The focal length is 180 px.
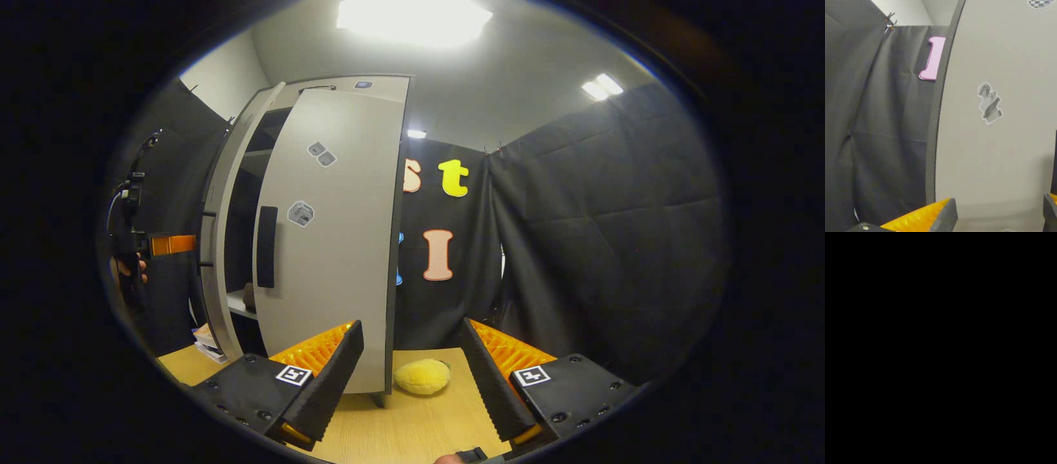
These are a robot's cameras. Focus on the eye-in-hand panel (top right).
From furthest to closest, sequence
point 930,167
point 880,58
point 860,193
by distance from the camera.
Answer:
point 880,58
point 860,193
point 930,167

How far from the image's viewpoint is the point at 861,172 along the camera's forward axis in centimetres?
96.3

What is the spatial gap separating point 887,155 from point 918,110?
35.8cm

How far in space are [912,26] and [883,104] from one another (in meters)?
0.711

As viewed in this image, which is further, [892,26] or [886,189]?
[892,26]

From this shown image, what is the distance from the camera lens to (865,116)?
105.3cm

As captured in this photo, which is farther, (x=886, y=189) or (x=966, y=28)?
(x=886, y=189)

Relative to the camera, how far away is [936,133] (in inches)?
13.27

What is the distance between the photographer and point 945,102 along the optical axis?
33.8 centimetres

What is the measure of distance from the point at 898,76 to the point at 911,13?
1688 millimetres

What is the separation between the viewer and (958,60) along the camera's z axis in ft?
1.114

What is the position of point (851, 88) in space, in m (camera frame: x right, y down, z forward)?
(-0.576, -0.181, 1.007)

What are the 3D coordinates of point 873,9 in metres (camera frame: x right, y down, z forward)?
(-0.593, -0.864, 1.048)

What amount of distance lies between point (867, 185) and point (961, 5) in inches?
43.33

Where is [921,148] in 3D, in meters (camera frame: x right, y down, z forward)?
(-0.122, 0.211, 1.011)

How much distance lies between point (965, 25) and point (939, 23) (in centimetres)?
309.4

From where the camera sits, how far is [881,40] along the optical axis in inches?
47.14

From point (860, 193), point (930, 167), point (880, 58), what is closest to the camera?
point (930, 167)

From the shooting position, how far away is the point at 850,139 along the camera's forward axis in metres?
0.995

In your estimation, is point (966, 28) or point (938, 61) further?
point (938, 61)

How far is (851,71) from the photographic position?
3.248ft

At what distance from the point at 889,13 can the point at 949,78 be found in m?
1.396

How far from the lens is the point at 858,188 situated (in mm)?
935
